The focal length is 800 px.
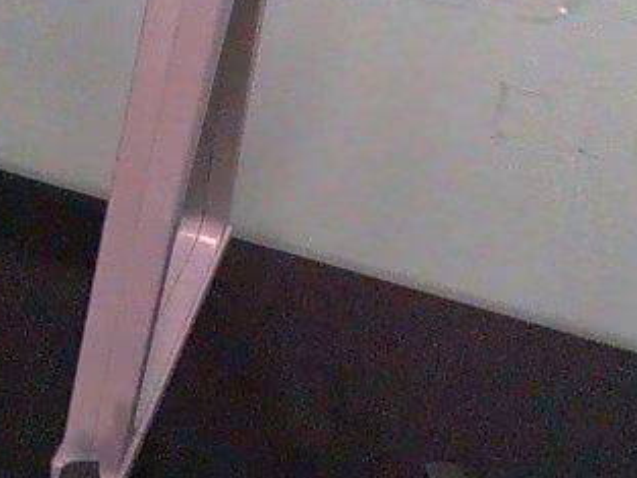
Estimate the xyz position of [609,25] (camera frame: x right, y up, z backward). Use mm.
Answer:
(120, 89, -348)

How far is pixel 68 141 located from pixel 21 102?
0.03m

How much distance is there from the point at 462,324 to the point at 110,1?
0.759ft

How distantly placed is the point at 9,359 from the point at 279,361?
0.12m

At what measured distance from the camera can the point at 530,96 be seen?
0.37m

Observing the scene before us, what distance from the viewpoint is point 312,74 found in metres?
0.37

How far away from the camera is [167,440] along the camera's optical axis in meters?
0.30

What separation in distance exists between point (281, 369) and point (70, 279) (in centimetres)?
10.5

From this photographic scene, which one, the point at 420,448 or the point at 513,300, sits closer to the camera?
the point at 420,448

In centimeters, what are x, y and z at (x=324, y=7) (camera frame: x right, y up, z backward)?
(0.2, 10.1, -35.2)

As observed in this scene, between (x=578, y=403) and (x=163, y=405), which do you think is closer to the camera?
(x=163, y=405)

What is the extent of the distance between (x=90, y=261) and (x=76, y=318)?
0.04 meters

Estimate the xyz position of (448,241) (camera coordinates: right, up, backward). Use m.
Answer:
(0.064, -0.001, -0.413)

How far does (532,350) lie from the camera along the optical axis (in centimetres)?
40.7

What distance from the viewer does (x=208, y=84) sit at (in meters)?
0.23

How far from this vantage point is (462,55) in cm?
36.0

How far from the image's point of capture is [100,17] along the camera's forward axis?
0.37m

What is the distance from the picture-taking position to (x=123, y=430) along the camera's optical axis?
0.870ft

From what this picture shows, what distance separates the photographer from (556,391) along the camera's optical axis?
15.31 inches

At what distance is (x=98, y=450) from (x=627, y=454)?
0.762 ft
